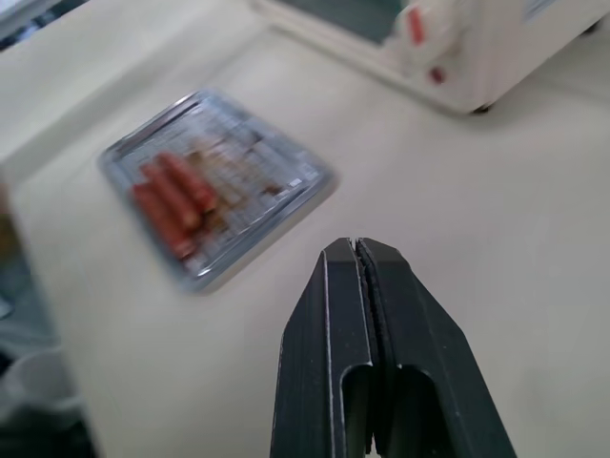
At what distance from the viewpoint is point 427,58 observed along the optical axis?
0.806 feet

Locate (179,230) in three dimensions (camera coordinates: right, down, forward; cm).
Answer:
(-9.6, 0.1, 29.8)

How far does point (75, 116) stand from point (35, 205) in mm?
147

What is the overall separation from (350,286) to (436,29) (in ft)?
0.719

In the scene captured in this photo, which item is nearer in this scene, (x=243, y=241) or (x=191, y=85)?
(x=243, y=241)

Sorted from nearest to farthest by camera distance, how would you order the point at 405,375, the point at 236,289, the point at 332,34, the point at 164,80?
the point at 405,375 → the point at 236,289 → the point at 332,34 → the point at 164,80

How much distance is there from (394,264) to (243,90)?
0.365 meters

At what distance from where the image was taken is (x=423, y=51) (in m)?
0.243

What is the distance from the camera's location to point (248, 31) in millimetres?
475

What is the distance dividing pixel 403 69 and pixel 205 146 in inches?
7.41

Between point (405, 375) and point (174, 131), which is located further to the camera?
point (174, 131)

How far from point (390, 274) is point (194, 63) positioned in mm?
471

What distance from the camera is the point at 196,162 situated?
345 millimetres

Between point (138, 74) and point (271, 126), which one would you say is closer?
point (271, 126)

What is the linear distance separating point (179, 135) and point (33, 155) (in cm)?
20.7

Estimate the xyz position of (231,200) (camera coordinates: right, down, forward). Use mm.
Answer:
(-56, -23, 306)

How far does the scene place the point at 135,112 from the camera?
17.05 inches

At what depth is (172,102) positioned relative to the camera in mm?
422

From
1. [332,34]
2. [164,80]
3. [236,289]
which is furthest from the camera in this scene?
[164,80]

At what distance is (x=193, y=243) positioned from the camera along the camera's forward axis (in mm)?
289

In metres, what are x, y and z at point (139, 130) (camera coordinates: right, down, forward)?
(-0.174, -0.107, 0.404)

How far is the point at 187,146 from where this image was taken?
36.5 cm

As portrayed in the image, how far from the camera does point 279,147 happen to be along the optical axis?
32.8 cm
